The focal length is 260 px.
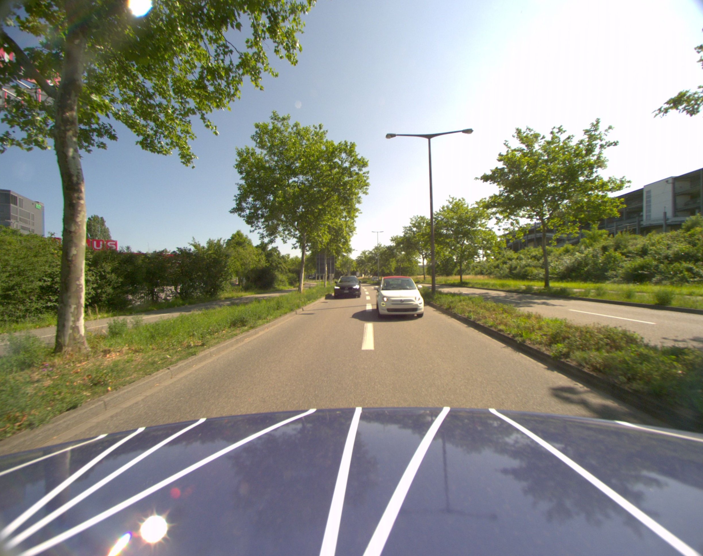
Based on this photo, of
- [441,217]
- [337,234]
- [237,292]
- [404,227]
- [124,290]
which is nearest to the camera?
[124,290]

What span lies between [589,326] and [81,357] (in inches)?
470

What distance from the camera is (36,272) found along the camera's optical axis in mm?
9386

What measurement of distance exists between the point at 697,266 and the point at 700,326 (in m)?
21.0

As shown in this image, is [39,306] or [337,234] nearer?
[39,306]

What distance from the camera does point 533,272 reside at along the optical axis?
3920cm

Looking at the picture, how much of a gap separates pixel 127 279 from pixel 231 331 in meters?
9.50

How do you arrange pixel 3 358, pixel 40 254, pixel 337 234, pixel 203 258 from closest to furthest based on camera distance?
pixel 3 358 < pixel 40 254 < pixel 203 258 < pixel 337 234

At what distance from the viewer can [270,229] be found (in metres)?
18.5

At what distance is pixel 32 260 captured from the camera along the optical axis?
9.55m

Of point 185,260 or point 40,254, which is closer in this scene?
point 40,254

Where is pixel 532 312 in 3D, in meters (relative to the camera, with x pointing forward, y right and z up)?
(10.39, 7.42, -1.41)

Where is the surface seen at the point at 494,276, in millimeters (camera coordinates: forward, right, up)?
(51597, 29046, 369)

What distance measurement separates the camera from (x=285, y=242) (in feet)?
77.2

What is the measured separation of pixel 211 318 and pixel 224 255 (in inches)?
521

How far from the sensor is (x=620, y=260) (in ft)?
86.2

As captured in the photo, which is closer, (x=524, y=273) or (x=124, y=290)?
(x=124, y=290)

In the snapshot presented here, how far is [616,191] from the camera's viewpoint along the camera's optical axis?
16845 mm

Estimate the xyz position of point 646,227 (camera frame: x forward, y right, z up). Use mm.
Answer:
(56603, 66652, 11383)

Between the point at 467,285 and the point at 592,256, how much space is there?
58.6ft

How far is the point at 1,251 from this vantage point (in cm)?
897

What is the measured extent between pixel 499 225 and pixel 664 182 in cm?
6481

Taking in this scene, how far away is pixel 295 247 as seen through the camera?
113 feet
